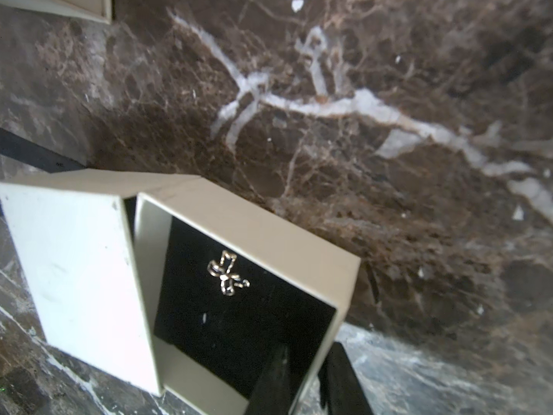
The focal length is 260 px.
The point at <346, 186> is how far from the camera?
A) 0.09 metres
B) 0.05 metres
A
The point at <458, 282> is how far from the camera?
A) 0.22 metres
B) 0.35 metres
C) 0.08 metres
D) 0.13 metres
C
The point at <98, 311> is how far from the camera?
A) 0.03 metres
B) 0.23 metres
C) 0.06 metres
D) 0.12 metres
D
The point at <291, 147> is how far from the camera?
A) 0.03 metres
B) 0.10 metres
C) 0.05 metres
B
The point at <262, 140> is how far from the camera?
A) 0.19 metres
B) 0.11 metres
C) 0.58 metres
D) 0.33 metres
B
